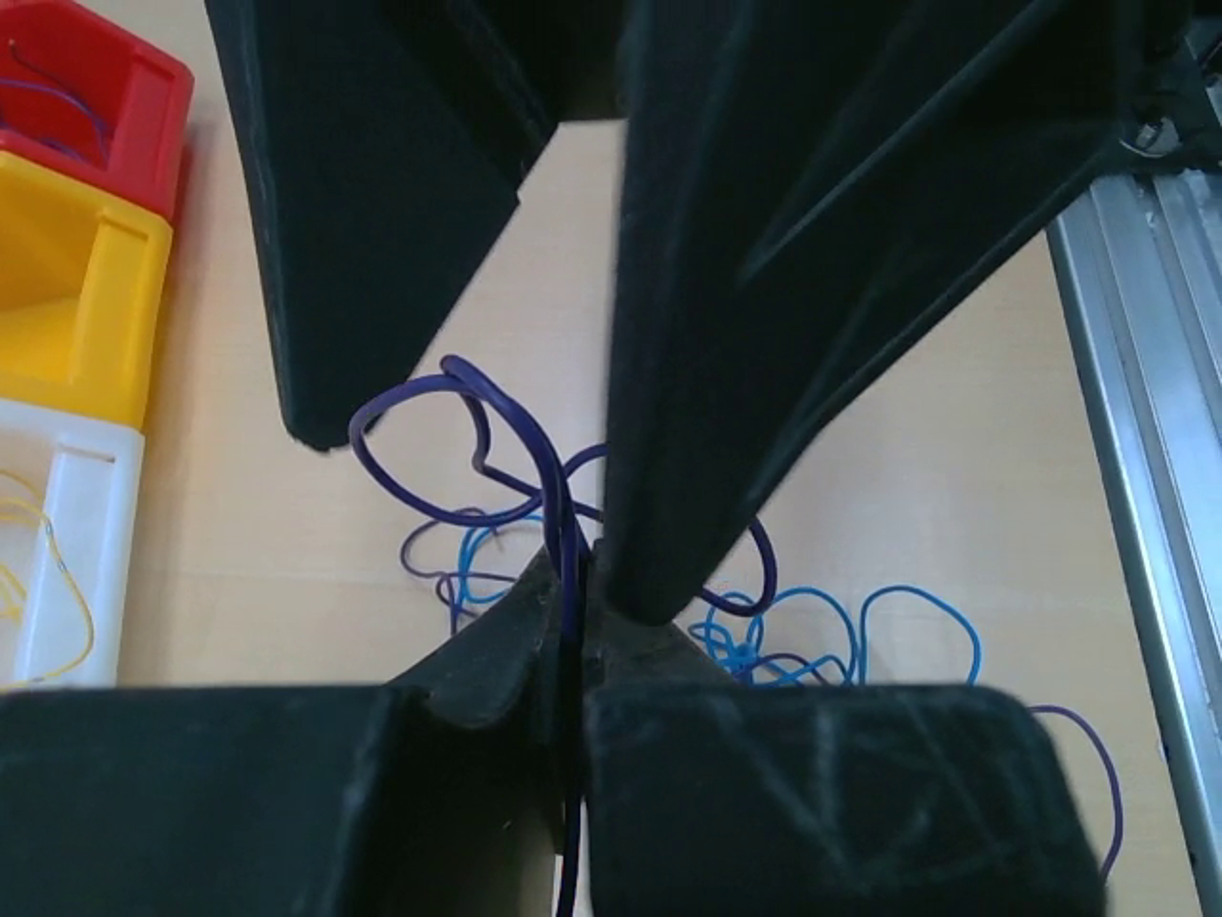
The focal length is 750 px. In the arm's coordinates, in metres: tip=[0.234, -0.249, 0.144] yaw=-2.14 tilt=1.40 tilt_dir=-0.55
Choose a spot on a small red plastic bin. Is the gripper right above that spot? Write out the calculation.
Small red plastic bin: pixel (96, 100)
Where the gripper would land: (643, 696)
Offset right in the image ≈ -0.285 m
Offset up in the image ≈ 0.309 m
Image right, in the arm's axes = (cos(yaw), sin(yaw)) = (cos(-2.14), sin(-2.14)) = (-0.539, -0.842)
Image up, in the arm's axes = (-sin(yaw), cos(yaw)) = (0.842, -0.539)
Move = offset right · image right + offset up · image up = -0.285 · (-0.539, -0.842) + 0.309 · (0.842, -0.539) = (0.414, 0.073) m
New position = tip + move = (0.234, -0.249) + (0.414, 0.073) = (0.648, -0.176) m
Distance to move = √(0.414² + 0.073²) = 0.420 m
Lined up (within 0.02 m)? 0.420 ≥ 0.02, so no
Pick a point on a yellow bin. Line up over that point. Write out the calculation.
Yellow bin: pixel (83, 253)
Where the gripper would land: (643, 696)
Offset right in the image ≈ -0.262 m
Offset up in the image ≈ 0.205 m
Image right, in the arm's axes = (cos(yaw), sin(yaw)) = (cos(-2.14), sin(-2.14)) = (-0.539, -0.842)
Image up, in the arm's axes = (-sin(yaw), cos(yaw)) = (0.842, -0.539)
Move = offset right · image right + offset up · image up = -0.262 · (-0.539, -0.842) + 0.205 · (0.842, -0.539) = (0.314, 0.110) m
New position = tip + move = (0.234, -0.249) + (0.314, 0.110) = (0.548, -0.139) m
Distance to move = √(0.314² + 0.110²) = 0.333 m
Lined up before moving (within 0.02 m)? 0.333 ≥ 0.02, so no
